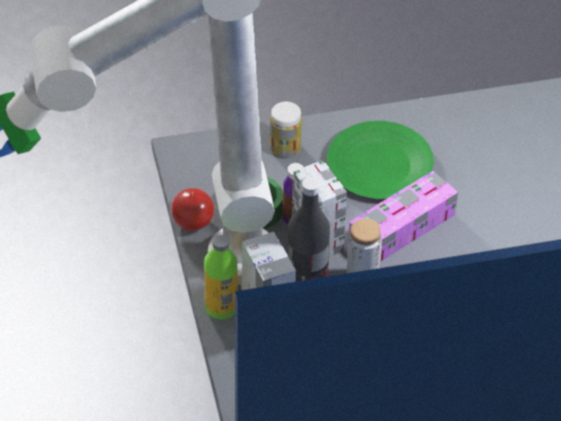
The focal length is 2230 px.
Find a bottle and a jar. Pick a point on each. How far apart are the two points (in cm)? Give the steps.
Bottle: at (220, 279), depth ≈ 404.8 cm
Jar: at (286, 129), depth ≈ 434.3 cm
Difference in the image plane ≈ 30.7 cm
Depth difference = 434.3 - 404.8 = 29.5 cm
Distance = sqrt(difference in the image plane^2 + depth difference^2) = sqrt(30.7^2 + 29.5^2) = 42.6 cm
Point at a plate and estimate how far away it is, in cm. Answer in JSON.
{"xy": [379, 158], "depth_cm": 440.6}
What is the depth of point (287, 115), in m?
4.343
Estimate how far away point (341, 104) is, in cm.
581.2
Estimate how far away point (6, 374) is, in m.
5.206
